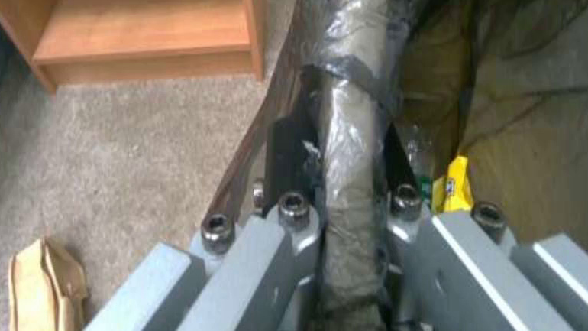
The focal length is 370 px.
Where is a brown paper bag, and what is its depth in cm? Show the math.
Location: (46, 301)
Edge pixels: (10, 311), (84, 311)
Size in the image = 84 - 10 = 74 px
True size ≈ 8.9 cm
Distance from the camera = focal length · true size / size in the image = 370 · 8.9 / 74 = 44.5 cm
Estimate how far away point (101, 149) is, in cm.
60.8
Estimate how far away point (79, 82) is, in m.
0.674
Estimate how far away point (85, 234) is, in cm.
54.3
